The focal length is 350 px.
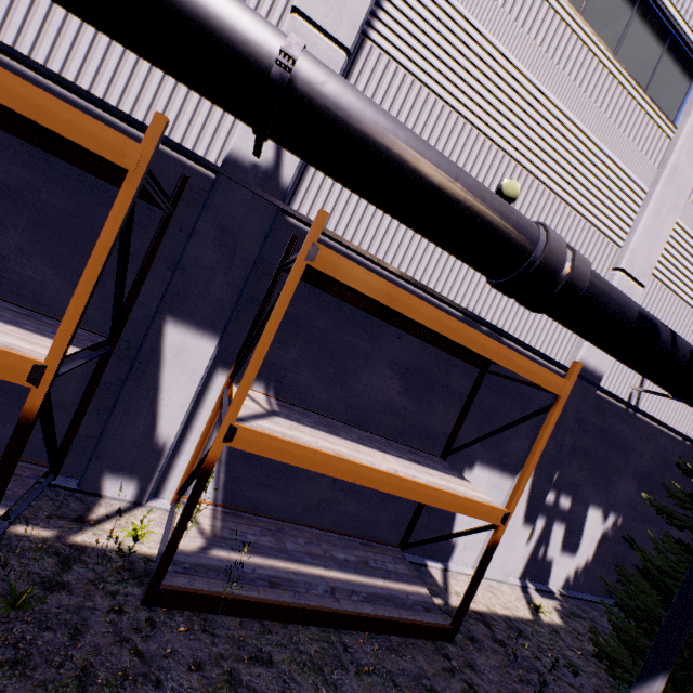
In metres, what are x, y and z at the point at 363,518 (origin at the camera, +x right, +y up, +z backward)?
(0.33, -3.39, -6.84)

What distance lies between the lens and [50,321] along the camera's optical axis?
4.53 meters

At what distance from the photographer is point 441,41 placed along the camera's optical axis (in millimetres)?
5844

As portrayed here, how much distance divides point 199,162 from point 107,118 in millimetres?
1235

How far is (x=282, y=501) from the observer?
625cm

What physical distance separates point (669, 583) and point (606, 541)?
3.62 metres

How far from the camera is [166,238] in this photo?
16.5ft

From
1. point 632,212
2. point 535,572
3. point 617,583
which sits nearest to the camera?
point 632,212

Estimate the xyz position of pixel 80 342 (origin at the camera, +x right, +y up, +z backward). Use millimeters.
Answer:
(-3252, 46, -4238)

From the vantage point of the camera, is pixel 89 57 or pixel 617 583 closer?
pixel 89 57

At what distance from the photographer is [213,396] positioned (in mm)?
5598

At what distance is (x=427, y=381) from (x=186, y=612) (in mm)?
5027

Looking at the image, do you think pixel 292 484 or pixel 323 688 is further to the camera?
pixel 292 484

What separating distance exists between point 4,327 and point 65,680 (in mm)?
3349

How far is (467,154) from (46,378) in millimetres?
7001

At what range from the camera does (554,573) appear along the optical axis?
8.90 m

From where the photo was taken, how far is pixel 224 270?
5156mm

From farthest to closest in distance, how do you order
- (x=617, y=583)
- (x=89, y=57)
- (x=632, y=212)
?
(x=617, y=583)
(x=632, y=212)
(x=89, y=57)

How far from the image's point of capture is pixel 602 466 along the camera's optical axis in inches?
348

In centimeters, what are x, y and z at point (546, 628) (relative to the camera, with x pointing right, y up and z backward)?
(404, -571, -702)

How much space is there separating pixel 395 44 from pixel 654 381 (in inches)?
323

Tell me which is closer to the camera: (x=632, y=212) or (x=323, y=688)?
(x=323, y=688)

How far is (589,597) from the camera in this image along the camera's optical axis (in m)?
9.35
